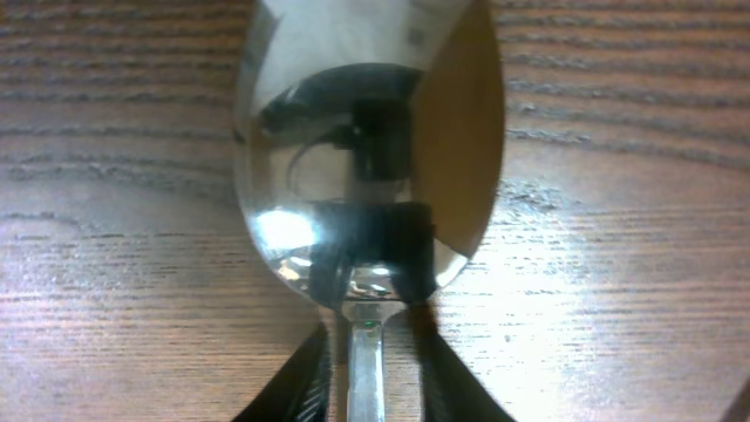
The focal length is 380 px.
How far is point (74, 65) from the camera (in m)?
0.066
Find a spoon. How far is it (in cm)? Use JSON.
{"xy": [368, 110], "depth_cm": 6.6}
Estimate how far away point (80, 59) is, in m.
0.065
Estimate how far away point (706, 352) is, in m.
0.097
